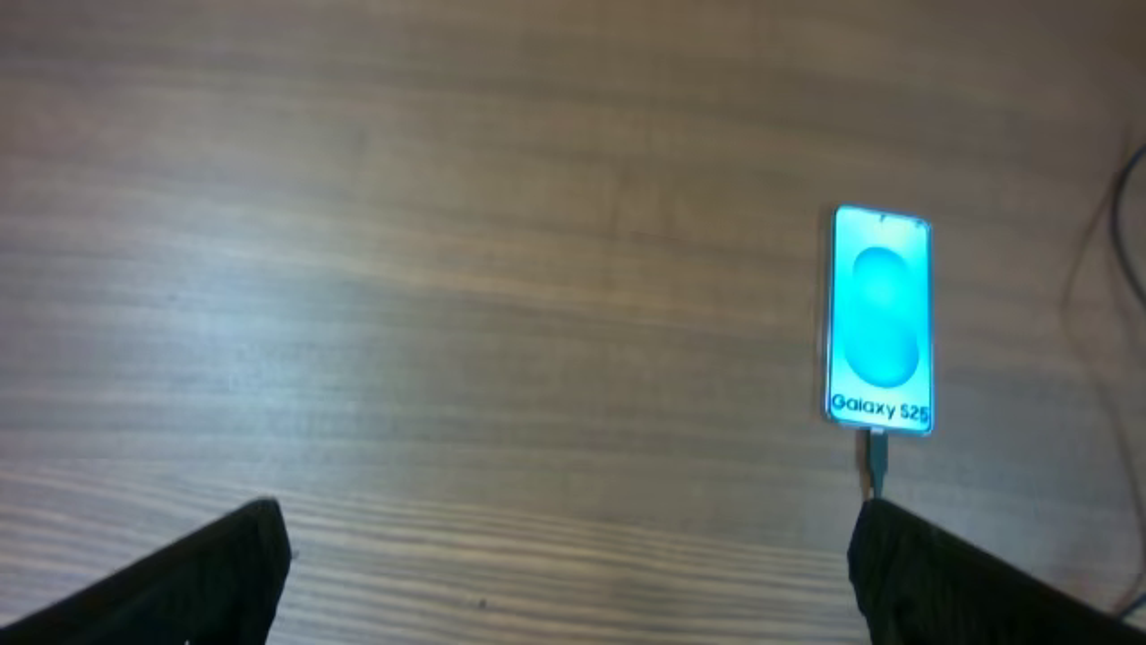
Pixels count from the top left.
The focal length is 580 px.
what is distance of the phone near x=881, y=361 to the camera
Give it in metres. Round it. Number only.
0.37

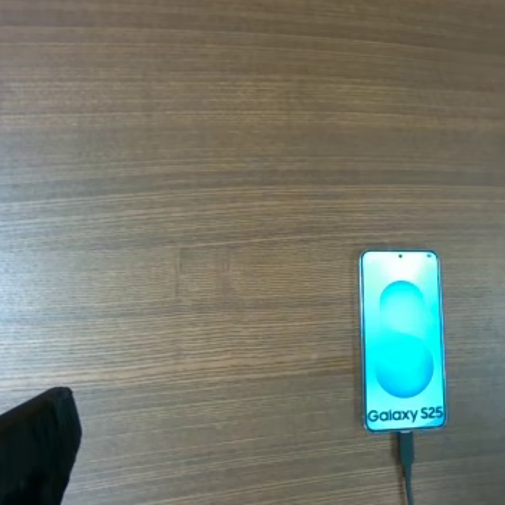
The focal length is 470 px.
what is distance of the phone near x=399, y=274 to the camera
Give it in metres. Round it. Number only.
0.39

